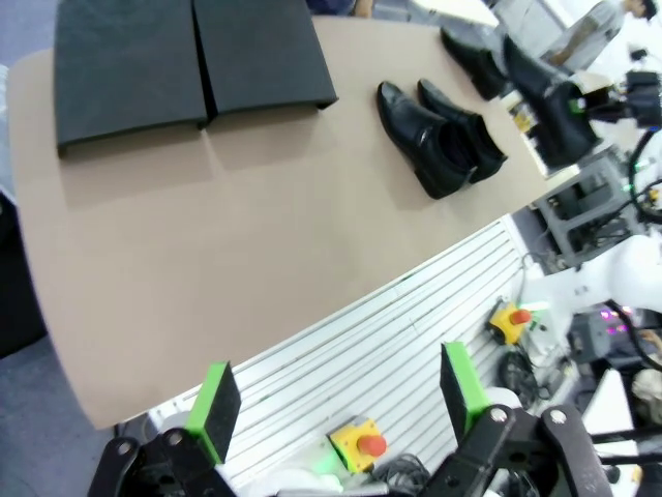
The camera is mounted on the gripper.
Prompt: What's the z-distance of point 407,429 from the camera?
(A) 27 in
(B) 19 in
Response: A

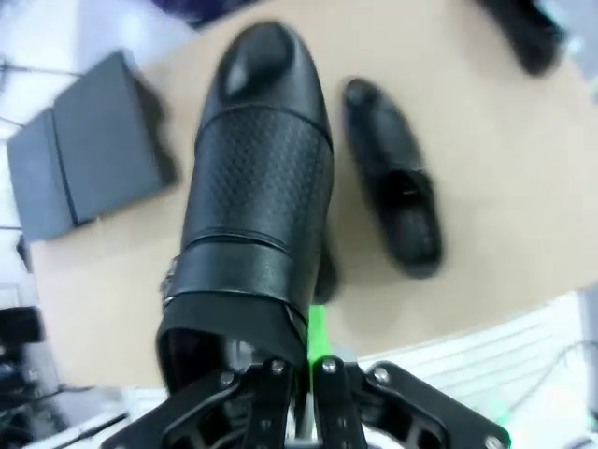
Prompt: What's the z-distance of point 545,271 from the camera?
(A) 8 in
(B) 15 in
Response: B

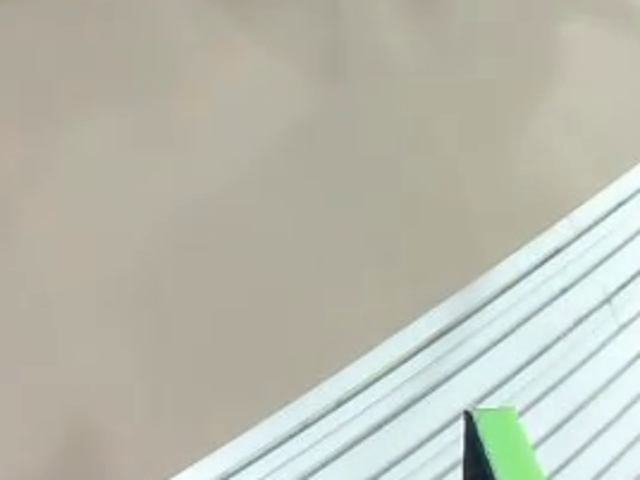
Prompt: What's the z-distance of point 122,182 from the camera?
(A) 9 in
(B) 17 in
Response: B

